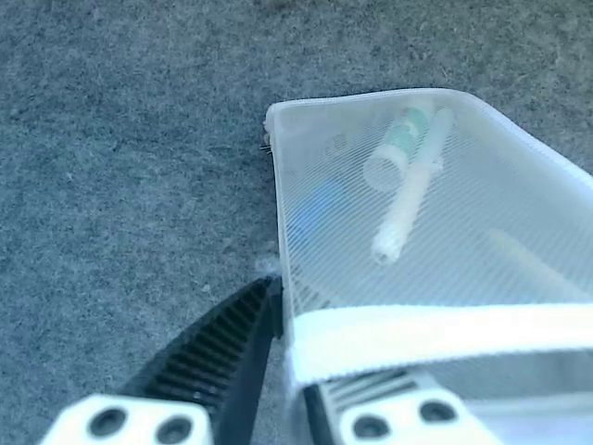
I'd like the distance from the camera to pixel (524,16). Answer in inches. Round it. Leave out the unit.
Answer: 10
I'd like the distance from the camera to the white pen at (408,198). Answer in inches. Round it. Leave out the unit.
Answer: 9
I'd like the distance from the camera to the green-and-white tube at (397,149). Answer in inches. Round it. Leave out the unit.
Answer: 10
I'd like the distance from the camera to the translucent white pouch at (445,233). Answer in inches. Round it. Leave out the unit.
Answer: 9
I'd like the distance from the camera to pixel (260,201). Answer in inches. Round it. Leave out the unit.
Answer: 10
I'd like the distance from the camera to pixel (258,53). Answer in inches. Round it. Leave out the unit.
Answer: 10
